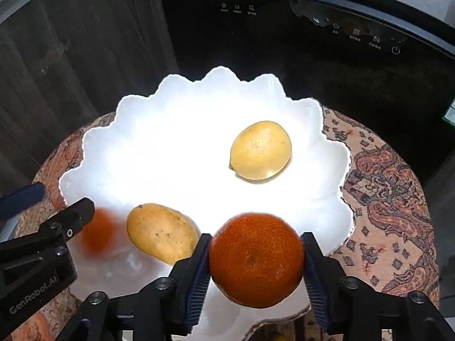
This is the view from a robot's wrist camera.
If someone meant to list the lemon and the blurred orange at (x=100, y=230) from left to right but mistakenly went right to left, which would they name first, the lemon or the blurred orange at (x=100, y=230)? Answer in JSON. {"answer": "the lemon"}
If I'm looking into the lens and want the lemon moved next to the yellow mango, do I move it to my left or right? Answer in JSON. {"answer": "right"}
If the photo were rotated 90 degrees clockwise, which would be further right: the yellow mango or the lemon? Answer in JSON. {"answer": "the lemon"}
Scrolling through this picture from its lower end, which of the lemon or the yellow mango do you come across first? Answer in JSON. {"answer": "the yellow mango"}
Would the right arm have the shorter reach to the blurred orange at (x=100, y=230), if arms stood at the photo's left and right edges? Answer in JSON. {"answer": "no"}
